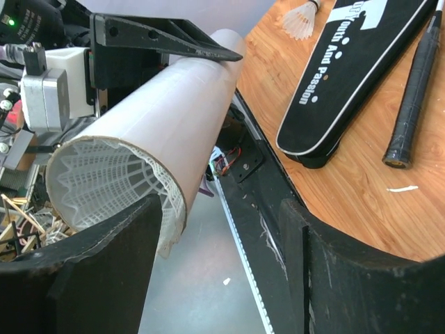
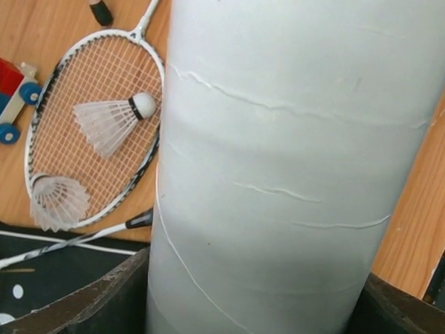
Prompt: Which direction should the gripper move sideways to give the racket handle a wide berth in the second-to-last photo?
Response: left

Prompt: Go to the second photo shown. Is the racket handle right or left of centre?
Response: left

